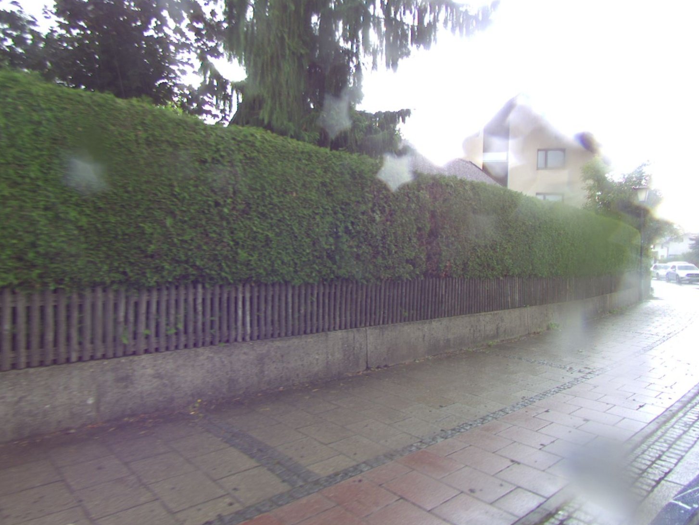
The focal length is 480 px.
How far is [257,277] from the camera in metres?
4.70

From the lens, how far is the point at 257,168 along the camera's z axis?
4.61m

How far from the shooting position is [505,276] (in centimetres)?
873

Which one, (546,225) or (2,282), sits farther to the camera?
(546,225)

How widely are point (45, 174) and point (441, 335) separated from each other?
546 centimetres

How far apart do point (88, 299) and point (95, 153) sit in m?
1.09

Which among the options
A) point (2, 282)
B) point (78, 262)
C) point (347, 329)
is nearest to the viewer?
point (2, 282)

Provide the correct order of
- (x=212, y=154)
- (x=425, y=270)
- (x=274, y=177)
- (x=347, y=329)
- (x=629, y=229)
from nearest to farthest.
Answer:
1. (x=212, y=154)
2. (x=274, y=177)
3. (x=347, y=329)
4. (x=425, y=270)
5. (x=629, y=229)

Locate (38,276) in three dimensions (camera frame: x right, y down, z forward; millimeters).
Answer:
(-2256, 97, 3261)

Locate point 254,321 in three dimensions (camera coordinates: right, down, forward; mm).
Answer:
(-956, 562, 4708)

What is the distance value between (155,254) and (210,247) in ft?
1.72

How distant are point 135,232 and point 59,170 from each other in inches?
27.7

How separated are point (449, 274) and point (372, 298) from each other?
1776 millimetres

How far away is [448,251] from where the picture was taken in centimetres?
709

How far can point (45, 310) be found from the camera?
11.1 feet

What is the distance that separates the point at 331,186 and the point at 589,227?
864 centimetres

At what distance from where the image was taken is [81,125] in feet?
11.2

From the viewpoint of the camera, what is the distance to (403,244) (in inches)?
248

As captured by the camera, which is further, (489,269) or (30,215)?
(489,269)

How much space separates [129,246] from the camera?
369 cm

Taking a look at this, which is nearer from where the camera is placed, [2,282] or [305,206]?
[2,282]

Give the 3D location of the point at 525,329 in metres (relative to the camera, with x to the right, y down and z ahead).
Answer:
(3.22, 1.18, 9.18)

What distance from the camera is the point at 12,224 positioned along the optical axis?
3.11 metres
